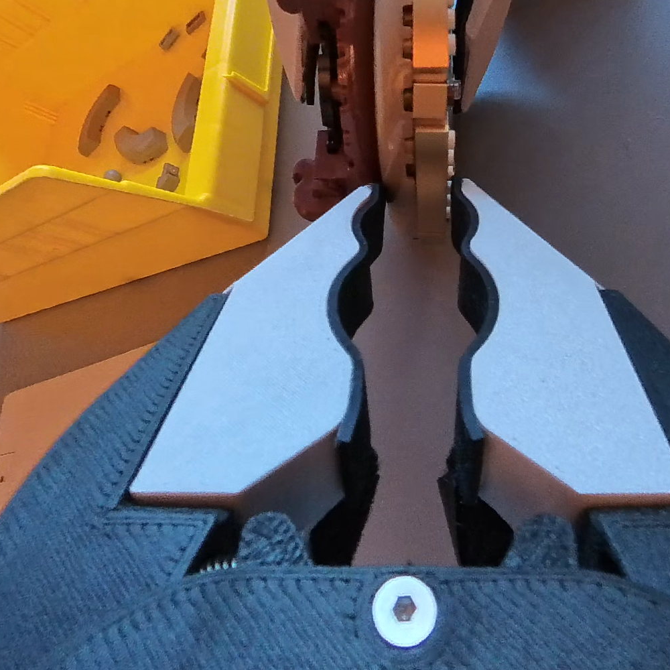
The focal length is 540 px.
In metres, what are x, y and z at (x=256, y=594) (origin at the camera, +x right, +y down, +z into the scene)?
(-0.006, 0.024, 0.059)

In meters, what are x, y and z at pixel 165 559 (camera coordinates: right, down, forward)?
(-0.017, 0.023, 0.067)

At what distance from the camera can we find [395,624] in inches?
2.32

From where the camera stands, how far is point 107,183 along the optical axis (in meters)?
0.192

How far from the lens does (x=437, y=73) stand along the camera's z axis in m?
0.111

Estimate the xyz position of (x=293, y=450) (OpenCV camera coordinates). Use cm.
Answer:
(-0.4, 1.4, 7.4)

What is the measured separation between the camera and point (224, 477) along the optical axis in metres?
0.073

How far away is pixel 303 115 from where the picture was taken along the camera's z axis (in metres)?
0.265

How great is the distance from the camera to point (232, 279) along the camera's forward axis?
0.897 feet

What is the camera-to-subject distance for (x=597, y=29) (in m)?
0.167

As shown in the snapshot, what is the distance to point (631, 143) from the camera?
0.155 meters

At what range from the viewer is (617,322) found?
8.3 cm
